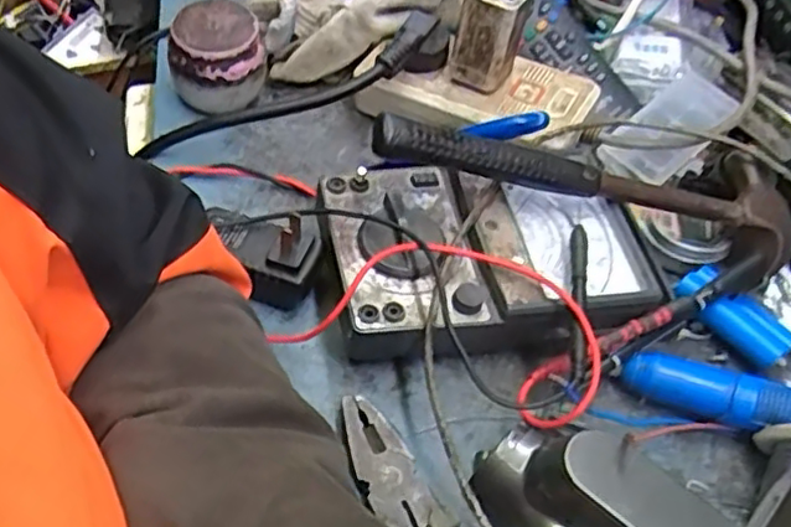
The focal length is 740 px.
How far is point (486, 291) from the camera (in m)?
0.384
